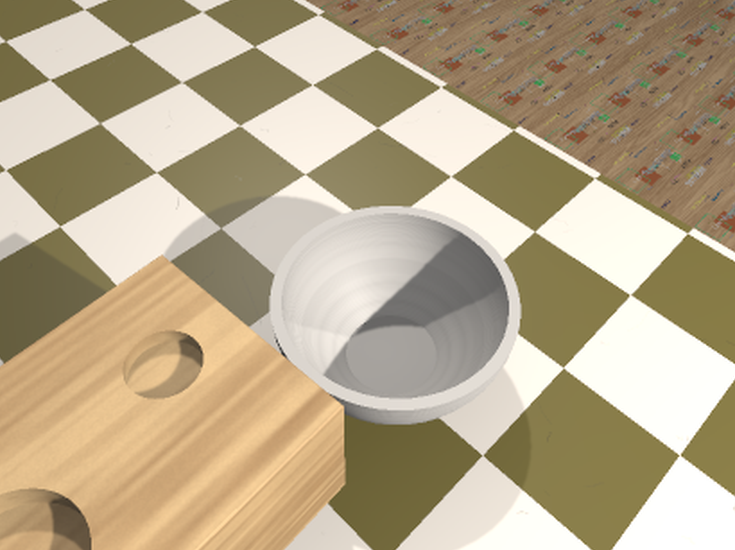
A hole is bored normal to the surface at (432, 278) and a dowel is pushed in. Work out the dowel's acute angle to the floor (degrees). 38 deg.
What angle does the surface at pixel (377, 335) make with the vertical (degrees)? 90 deg.
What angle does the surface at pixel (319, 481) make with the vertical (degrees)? 0 deg.
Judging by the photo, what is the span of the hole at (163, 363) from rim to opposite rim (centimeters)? 2.2 cm.
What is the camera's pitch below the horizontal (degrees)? 52 deg.
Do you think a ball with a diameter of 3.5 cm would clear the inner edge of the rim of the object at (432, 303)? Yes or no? Yes.
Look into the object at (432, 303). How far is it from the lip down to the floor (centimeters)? 3.4 cm.
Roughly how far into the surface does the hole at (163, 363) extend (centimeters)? 0.6 cm.
